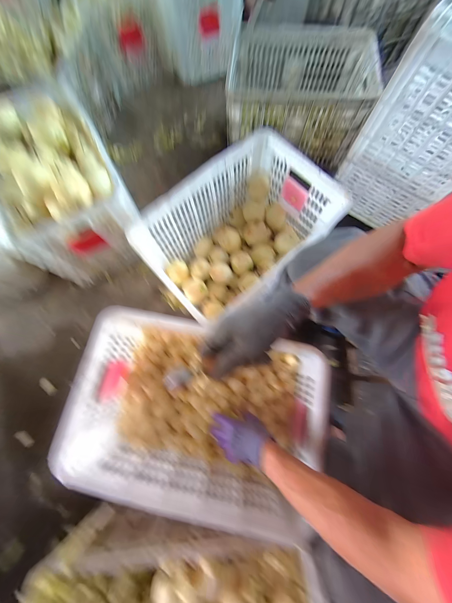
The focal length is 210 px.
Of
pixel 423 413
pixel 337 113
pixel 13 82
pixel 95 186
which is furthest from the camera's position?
pixel 13 82

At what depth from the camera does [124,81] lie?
1084 mm

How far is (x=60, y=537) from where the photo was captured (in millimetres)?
622

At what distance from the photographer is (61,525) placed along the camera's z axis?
63.7 cm

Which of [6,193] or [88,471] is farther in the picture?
[6,193]

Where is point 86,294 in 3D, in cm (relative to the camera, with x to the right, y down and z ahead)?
(-55.2, -3.0, 83.9)

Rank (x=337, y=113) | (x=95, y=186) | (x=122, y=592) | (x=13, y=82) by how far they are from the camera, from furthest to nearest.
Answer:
(x=13, y=82)
(x=337, y=113)
(x=95, y=186)
(x=122, y=592)

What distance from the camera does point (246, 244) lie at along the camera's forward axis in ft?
2.489

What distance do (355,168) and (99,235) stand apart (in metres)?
0.854

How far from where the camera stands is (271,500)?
468 millimetres

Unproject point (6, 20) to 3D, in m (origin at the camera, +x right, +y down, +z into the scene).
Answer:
(-0.814, -1.041, 0.784)

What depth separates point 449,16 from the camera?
42.1 centimetres

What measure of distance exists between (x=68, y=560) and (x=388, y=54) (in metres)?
2.031

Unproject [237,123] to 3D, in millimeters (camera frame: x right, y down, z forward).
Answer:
(42, -648, 773)

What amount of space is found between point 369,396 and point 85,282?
3.549ft

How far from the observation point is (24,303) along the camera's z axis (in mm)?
819

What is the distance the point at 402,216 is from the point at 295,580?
1.035 meters

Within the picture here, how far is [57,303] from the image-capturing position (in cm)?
84.3

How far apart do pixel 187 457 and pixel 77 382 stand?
336 millimetres

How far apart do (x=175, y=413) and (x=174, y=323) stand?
0.275 meters

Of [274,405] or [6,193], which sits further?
[6,193]

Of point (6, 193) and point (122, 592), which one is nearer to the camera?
point (122, 592)

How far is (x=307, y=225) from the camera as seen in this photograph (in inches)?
29.38
